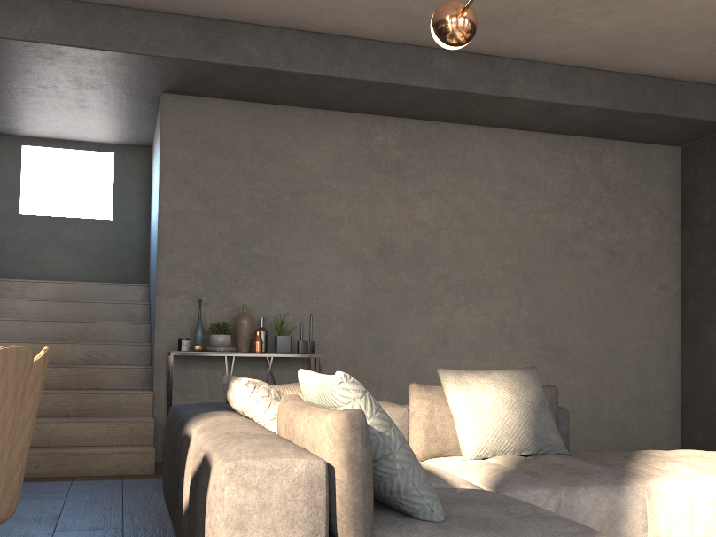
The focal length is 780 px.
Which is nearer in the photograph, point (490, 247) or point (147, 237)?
point (490, 247)

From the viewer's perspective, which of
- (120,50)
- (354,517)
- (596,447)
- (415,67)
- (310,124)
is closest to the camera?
(354,517)

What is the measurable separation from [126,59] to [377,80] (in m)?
1.72

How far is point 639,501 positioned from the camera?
9.97ft

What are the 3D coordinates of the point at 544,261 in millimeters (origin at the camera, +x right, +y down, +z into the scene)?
(1595, -53, 6752)

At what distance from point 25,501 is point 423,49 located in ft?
13.1

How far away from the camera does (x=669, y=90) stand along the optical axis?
6379 millimetres

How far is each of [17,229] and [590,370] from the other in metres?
5.27

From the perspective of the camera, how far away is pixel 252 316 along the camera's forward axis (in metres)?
5.97

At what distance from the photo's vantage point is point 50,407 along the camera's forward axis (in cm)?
545

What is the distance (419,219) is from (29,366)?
16.6ft

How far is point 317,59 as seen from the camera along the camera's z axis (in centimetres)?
554

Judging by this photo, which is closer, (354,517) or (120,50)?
(354,517)

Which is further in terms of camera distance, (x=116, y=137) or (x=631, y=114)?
(x=116, y=137)

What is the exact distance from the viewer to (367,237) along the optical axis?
631 cm

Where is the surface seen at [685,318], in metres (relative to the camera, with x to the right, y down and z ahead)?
(2.93, 0.45, 7.04)

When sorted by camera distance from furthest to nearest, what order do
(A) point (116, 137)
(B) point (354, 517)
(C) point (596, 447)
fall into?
(A) point (116, 137) → (C) point (596, 447) → (B) point (354, 517)

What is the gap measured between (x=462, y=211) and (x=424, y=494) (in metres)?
4.66

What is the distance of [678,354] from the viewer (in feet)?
23.2

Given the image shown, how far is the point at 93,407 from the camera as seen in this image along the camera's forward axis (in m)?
5.54

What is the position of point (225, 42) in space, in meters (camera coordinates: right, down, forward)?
(-0.89, -1.51, 5.36)

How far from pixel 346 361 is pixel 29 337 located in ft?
8.41

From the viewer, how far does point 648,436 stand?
22.6ft
